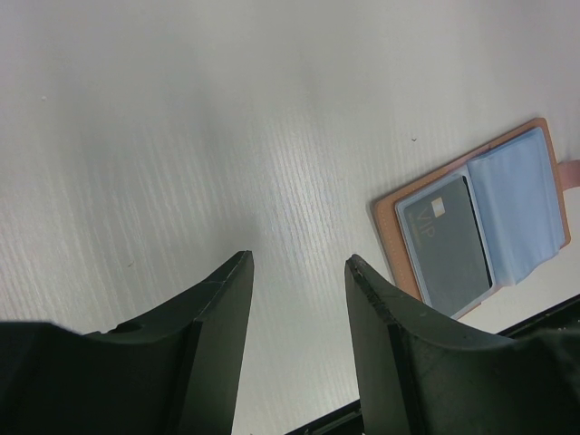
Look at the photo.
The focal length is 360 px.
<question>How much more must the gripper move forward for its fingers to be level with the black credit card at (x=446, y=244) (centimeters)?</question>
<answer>5.4 centimetres</answer>
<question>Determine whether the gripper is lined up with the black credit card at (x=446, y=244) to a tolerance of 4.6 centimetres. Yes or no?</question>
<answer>no</answer>
